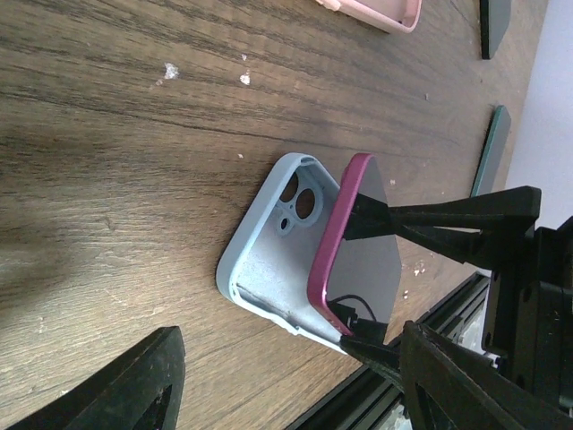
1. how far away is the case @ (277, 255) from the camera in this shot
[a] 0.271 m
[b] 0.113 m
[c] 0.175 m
c
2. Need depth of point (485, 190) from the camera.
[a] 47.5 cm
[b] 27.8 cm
a
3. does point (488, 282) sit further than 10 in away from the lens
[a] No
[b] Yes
b
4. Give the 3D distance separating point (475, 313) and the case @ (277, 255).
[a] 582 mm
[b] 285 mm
a
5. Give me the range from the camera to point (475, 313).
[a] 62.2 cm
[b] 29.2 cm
a
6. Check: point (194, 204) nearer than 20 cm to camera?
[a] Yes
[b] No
a
